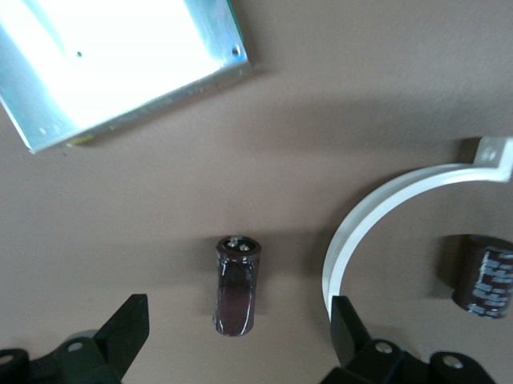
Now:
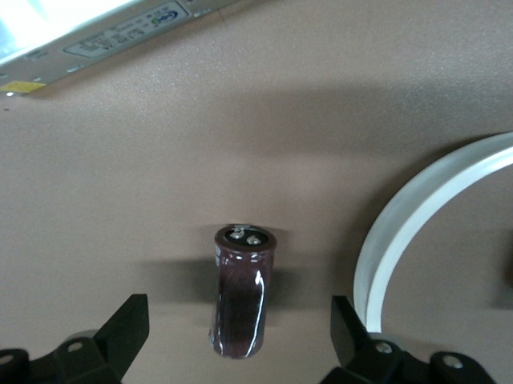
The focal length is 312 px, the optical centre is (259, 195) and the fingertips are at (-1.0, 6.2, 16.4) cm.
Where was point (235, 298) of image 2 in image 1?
[231, 290]
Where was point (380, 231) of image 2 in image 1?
[339, 235]
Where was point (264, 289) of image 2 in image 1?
[252, 283]
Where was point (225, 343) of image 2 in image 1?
[224, 324]
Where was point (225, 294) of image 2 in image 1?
[223, 288]
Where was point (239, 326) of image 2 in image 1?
[234, 312]
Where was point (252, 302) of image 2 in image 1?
[243, 293]
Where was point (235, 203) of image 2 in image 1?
[231, 220]
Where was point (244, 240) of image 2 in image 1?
[238, 247]
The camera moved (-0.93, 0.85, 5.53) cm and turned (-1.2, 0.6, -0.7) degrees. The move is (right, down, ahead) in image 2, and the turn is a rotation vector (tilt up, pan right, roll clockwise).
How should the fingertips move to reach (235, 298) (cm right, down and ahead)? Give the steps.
Same point in image 1: (231, 290)
Lens distortion: small
Without the rotation = (231, 290) rotated by (1.2, -0.6, 0.7) degrees = (227, 283)
Shift in y = 283 − 298 = -15 px
Pixels from centre = 283 − 195 = 88 px
Depth = (focal length × move down − pixels from centre × move ahead) / shift = (312 × 0.85 − 88 × 5.53) / (-15) = (265.2 − 486.64) / (-15) = -221.44 / (-15) = 14.8 cm
Right of the camera = (x − centre x) × depth / focal length = (235 − 259) × 14.8 / 312 = -1.1 cm
Down from the camera = (y − centre y) × depth / focal length = (298 − 195) × 14.8 / 312 = 4.9 cm
Offset = (right, down, depth) − fingertips = (-1.1, 4.9, 14.8) − (-1.0, 6.2, 16.4) = (-0.1, -1.3, -1.6) cm
Between the fingers? maybe
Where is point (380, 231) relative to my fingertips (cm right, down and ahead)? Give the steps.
Same point in image 1: (339, 235)
Lens distortion: small
Without the rotation = (339, 235) rotated by (1.2, -0.6, 0.7) degrees = (335, 229)
Shift in x = 335 − 380 = -45 px
Pixels from centre = 335 − 259 = 76 px
Depth = (focal length × move right − pixels from centre × move ahead) / shift = (312 × (-0.93) − 76 × 5.53) / (-45) = (-290.16 − 420.28) / (-45) = -710.44 / (-45) = 15.8 cm
Right of the camera = (x − centre x) × depth / focal length = (380 − 259) × 15.8 / 312 = 6.1 cm
Down from the camera = (y − centre y) × depth / focal length = (231 − 195) × 15.8 / 312 = 1.8 cm
Offset = (right, down, depth) − fingertips = (6.1, 1.8, 15.8) − (-1.0, 6.2, 16.4) = (7.1, -4.4, -0.6) cm
Between the fingers? no
